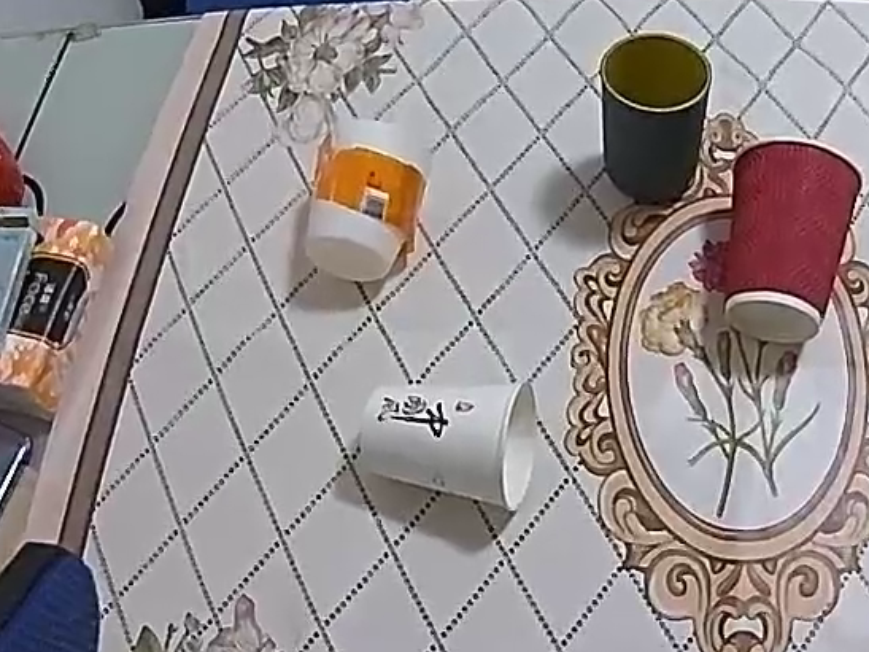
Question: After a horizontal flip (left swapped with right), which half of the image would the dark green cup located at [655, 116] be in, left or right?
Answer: left

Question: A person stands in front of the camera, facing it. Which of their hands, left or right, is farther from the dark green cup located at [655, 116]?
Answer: right

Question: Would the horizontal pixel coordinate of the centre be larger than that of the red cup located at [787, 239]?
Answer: no

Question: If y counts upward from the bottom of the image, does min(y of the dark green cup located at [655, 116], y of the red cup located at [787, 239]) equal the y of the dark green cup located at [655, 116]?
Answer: no

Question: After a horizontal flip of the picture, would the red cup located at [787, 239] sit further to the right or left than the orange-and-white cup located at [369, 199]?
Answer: left

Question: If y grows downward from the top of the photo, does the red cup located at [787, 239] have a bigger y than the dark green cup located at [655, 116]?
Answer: yes

